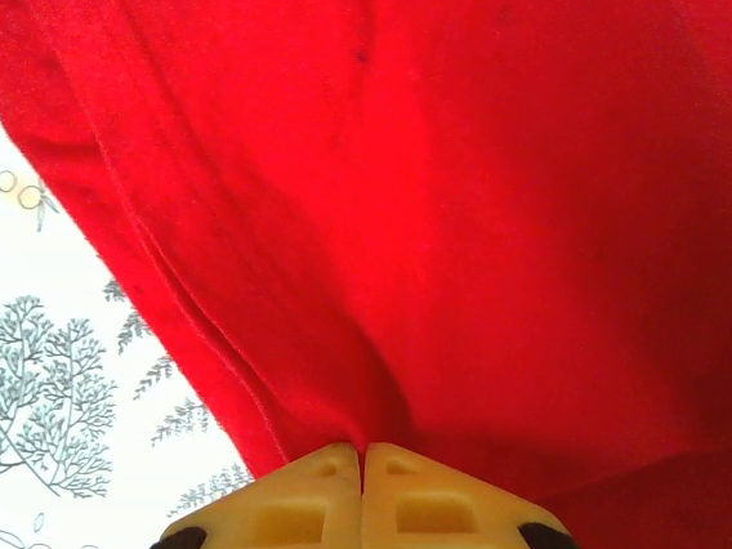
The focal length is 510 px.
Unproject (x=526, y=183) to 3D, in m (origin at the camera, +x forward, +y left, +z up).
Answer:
(0.123, -0.039, 0.022)

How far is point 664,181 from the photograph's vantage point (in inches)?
4.71

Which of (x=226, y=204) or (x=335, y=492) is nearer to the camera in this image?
(x=335, y=492)

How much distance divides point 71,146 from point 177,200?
0.038 meters

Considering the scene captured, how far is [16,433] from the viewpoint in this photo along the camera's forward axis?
127 mm

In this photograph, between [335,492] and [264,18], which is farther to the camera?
[264,18]

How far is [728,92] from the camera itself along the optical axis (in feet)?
0.394

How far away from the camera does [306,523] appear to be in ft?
0.239

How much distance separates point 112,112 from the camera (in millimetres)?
124

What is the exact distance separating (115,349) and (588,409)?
118mm

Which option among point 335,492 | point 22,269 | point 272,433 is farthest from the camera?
point 22,269

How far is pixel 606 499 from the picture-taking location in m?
0.115

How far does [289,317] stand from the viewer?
0.119 metres

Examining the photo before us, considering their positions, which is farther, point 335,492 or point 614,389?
point 614,389

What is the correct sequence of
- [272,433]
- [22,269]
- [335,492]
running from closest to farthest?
[335,492], [272,433], [22,269]

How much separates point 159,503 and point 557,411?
0.327 feet

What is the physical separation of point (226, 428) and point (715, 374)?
0.378 feet

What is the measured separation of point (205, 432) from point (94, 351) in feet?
0.121

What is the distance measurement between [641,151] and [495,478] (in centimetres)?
8.5

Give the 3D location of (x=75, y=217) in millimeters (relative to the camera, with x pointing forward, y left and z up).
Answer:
(132, 78, 15)

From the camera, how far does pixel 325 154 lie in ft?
0.417

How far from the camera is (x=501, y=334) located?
121 millimetres

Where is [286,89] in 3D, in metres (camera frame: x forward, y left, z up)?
(0.127, 0.020, 0.047)
